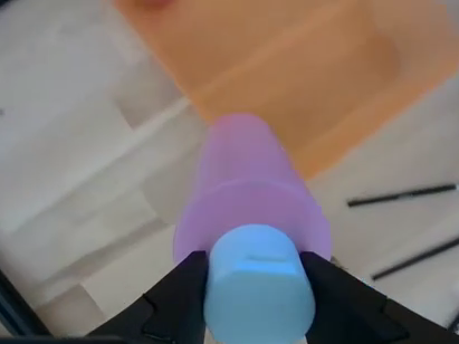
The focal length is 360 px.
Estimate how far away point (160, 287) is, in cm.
7.9
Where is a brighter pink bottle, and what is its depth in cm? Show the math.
Location: (252, 221)
Edges: (183, 214), (330, 257)
Span in the image = √((330 - 183)² + (257 - 214)²) = 153 px
Actual span ≈ 4.7 cm
Depth = focal length · actual span / span in the image = 360 · 4.7 / 153 = 11.1 cm
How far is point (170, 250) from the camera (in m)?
0.36
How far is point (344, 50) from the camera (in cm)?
32.3
